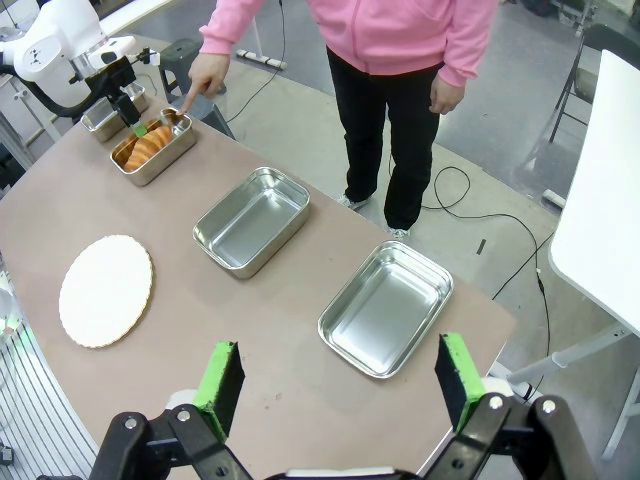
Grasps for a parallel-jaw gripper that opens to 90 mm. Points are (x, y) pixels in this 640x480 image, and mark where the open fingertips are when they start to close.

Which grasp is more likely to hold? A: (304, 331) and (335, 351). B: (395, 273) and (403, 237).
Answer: B

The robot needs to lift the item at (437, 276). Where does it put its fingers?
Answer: [[325, 293], [358, 309]]

